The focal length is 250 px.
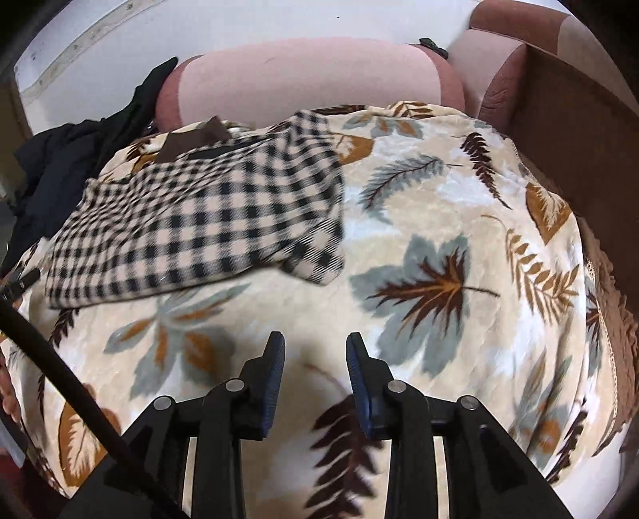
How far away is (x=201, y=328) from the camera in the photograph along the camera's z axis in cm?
19.9

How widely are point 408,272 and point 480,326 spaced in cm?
9.0

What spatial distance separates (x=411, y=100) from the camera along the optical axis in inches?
17.28

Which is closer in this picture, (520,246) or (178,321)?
(178,321)

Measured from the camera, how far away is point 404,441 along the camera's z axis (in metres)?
0.052

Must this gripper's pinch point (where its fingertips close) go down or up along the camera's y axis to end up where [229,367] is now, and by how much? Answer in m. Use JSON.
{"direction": "down", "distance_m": 0.039}

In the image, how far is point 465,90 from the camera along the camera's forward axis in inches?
17.21

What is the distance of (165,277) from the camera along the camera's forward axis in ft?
0.669

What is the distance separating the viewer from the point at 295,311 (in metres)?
0.210

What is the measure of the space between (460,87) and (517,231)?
0.482 metres

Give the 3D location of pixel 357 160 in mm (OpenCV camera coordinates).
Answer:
(64, -177, 348)

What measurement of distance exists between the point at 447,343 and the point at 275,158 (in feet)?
0.861

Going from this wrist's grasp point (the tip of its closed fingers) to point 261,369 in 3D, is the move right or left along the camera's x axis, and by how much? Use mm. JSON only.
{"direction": "left", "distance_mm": 22}

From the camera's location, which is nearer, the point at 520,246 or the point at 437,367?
the point at 437,367

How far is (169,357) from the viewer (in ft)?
0.598

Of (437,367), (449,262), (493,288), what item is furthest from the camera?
(449,262)

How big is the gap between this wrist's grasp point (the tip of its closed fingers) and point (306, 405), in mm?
69

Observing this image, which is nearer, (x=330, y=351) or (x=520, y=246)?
(x=330, y=351)

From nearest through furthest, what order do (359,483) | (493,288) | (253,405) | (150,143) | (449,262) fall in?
(253,405), (359,483), (493,288), (449,262), (150,143)

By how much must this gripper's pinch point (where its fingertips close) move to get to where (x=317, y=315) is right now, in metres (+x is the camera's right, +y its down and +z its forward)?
(0.000, -0.002, 0.078)

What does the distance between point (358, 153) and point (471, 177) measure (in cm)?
19.4

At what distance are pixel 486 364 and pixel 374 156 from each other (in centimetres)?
33.0

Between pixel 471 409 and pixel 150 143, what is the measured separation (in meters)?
0.647

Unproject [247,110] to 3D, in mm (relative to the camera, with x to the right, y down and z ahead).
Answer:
(-154, -373, 453)

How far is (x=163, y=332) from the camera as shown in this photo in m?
0.194

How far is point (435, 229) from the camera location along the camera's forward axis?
26.0cm

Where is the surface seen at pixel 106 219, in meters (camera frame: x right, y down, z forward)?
(-0.315, -0.083, 0.264)
